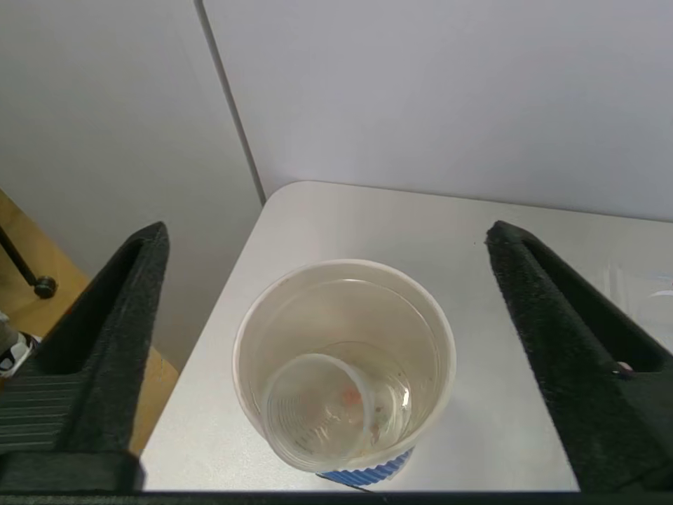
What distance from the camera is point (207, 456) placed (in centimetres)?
24.3

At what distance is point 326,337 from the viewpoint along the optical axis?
202mm

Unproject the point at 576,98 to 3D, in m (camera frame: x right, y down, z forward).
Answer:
(0.132, -0.085, 0.263)

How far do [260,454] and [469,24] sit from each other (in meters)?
0.256

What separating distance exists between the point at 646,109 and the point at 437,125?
110 millimetres

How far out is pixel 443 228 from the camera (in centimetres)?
33.1

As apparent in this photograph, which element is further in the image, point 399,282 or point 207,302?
point 207,302

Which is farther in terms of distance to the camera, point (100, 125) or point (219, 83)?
point (100, 125)

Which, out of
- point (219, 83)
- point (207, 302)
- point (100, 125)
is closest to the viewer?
point (219, 83)

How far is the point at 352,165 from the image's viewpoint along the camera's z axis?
1.163 ft

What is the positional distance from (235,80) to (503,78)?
17.8cm

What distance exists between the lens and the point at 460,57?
0.261 m

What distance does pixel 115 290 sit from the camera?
92 millimetres

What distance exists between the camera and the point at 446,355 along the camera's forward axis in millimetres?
163

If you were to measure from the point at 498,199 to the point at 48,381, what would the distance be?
1.056ft

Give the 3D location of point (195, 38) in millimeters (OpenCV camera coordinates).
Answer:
(-96, -147, 299)

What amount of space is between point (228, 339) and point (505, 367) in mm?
166

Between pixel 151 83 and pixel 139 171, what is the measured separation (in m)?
0.133

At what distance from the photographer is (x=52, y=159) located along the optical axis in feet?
1.585

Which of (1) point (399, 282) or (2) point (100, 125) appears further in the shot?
(2) point (100, 125)

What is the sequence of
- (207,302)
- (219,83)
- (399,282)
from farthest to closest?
(207,302) → (219,83) → (399,282)

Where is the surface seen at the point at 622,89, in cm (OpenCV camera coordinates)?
(15.0, -8.6, 25.2)

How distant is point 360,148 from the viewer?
339 mm
